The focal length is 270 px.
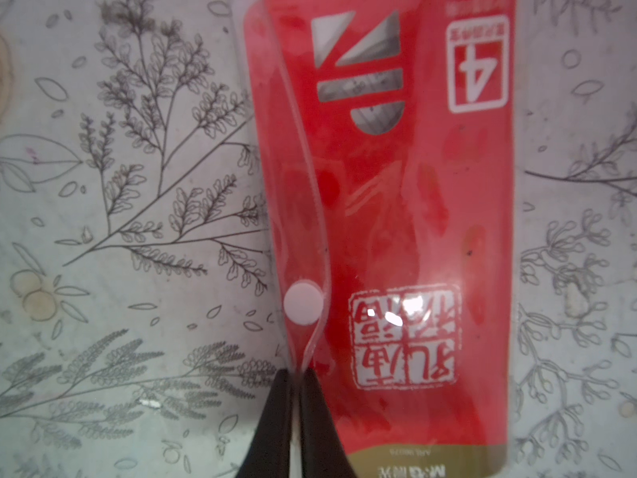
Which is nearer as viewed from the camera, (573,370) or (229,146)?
(229,146)

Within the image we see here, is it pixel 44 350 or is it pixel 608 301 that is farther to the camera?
pixel 608 301

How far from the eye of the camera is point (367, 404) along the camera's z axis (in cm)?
9.9

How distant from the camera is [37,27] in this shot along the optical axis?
2.83 inches

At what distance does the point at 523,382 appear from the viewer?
113mm

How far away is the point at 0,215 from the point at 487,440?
0.187 m

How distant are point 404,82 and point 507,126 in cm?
3.9

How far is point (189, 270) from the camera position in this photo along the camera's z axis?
0.088 metres

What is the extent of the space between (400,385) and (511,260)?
0.059m

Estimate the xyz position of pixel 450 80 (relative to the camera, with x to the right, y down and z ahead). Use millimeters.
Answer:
(40, -46, 86)

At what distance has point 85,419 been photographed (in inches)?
3.51

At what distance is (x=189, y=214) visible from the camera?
0.086 m

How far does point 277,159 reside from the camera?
84 mm

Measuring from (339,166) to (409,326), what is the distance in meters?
0.056

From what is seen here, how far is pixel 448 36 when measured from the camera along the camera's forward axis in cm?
8.3

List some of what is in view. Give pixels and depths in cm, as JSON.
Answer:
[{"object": "red packet", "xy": [414, 206], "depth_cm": 9.0}]

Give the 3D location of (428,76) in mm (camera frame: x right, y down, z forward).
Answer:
(33, -47, 85)
